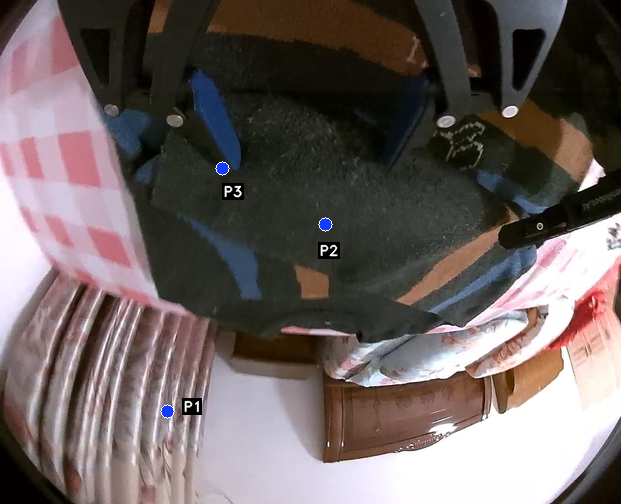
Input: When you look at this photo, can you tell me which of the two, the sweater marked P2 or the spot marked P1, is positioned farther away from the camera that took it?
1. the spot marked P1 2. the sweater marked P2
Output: 1
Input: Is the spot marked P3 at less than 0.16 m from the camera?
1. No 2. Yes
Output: 2
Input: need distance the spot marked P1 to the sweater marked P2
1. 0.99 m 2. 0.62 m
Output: 1
